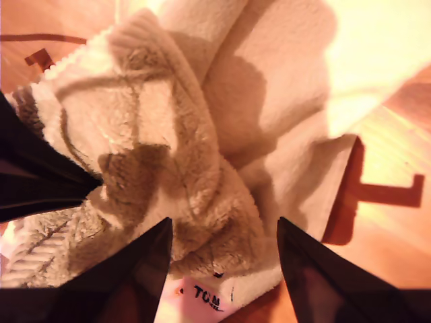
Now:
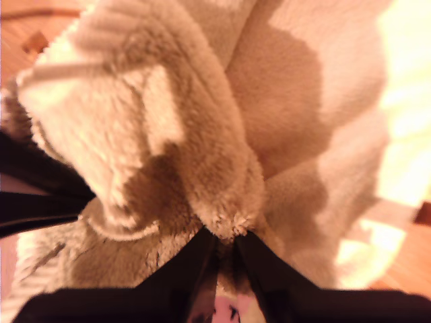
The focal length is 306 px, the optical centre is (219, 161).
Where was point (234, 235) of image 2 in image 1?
moved
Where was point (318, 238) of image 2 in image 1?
[269, 218]
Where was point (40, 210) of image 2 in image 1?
[37, 190]
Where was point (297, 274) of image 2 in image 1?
on the gripper
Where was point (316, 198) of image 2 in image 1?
[267, 187]
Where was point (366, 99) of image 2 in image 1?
[304, 110]
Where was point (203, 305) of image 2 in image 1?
on the gripper
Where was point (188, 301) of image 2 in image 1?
on the gripper
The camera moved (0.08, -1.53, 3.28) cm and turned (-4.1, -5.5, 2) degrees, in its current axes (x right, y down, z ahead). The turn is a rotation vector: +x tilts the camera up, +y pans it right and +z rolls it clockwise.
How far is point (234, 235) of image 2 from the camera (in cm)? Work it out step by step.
Same point in image 1: it moved, so can't triangulate
Depth ~ 11.2 cm
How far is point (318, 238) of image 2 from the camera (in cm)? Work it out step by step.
Same point in image 1: (269, 218)
Lens distortion: small
Without the rotation = (269, 218) rotated by (4.1, 5.5, -2) degrees = (301, 194)
Shift in y = 194 - 238 = -44 px
Pixels from centre = 194 - 161 = 33 px
Depth = (focal length * move down - pixels from centre * move ahead) / shift = (306 * (-1.53) - 33 * 3.28) / (-44) = (-468.18 - 108.24) / (-44) = -576.42 / (-44) = 13.1 cm
